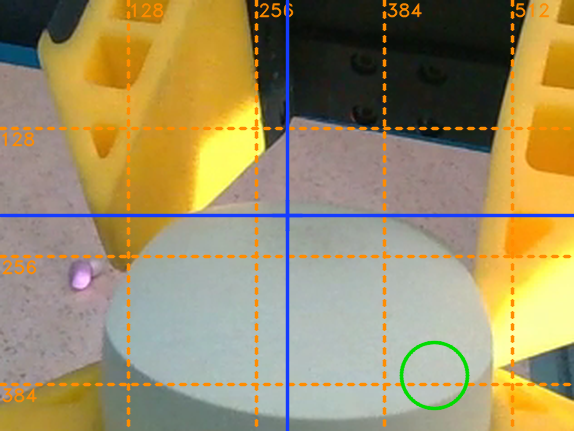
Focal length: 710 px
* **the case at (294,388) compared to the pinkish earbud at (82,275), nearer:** The case
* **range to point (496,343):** 90 mm
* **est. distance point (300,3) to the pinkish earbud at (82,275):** 376 mm
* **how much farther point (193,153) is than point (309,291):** 53 mm
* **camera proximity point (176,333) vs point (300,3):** Point (176,333)
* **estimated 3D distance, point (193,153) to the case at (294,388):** 72 mm
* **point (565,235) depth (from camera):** 86 mm
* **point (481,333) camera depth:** 69 mm
